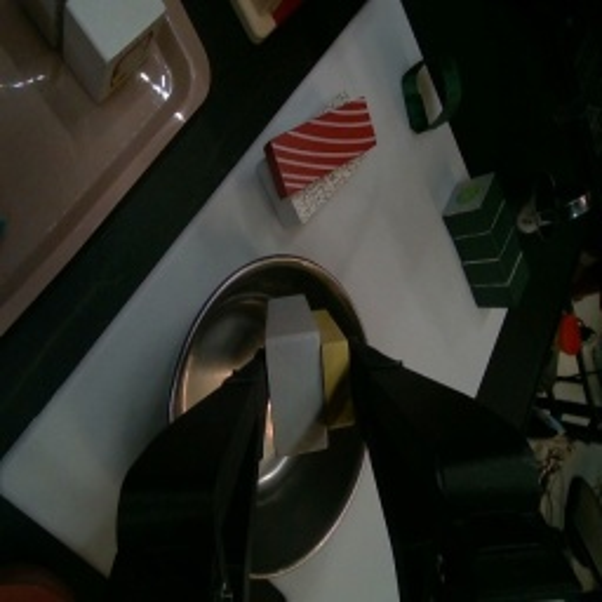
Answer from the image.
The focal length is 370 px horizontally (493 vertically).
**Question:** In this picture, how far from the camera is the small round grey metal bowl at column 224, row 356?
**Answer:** The depth is 8.2 inches.

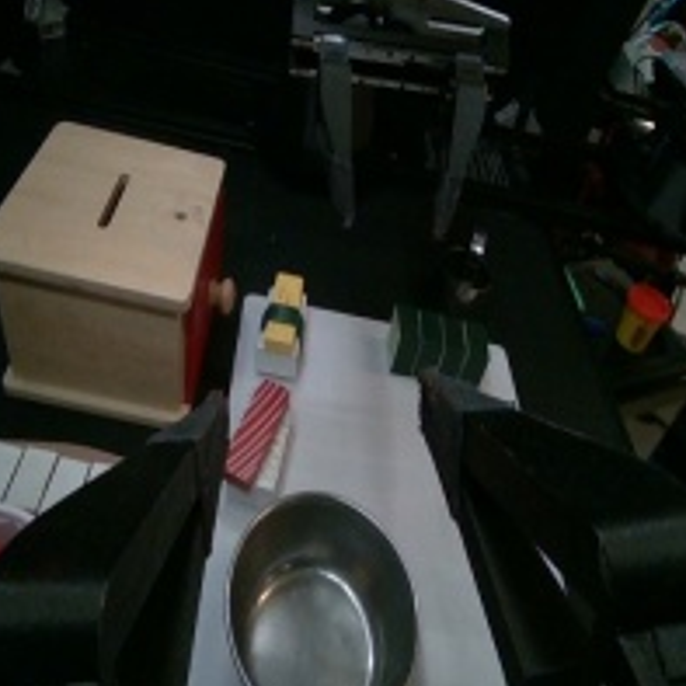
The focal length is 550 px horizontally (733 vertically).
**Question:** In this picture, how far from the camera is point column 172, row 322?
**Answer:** The depth is 14.8 inches.

